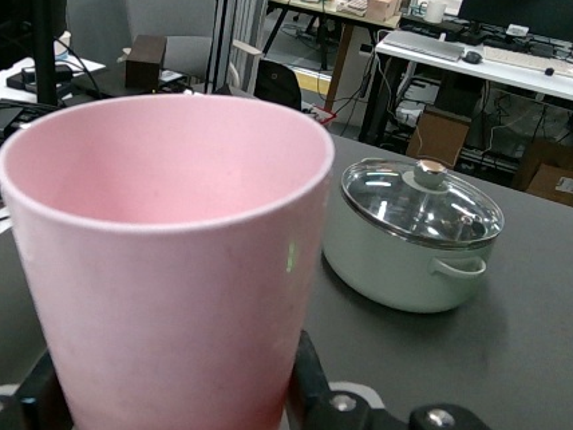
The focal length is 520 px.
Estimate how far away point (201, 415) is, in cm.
10.8
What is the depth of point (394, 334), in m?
0.723
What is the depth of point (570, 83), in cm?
201.1
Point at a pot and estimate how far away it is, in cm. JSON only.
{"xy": [414, 236], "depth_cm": 68.2}
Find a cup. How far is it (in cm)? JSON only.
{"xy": [173, 283], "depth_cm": 8.7}
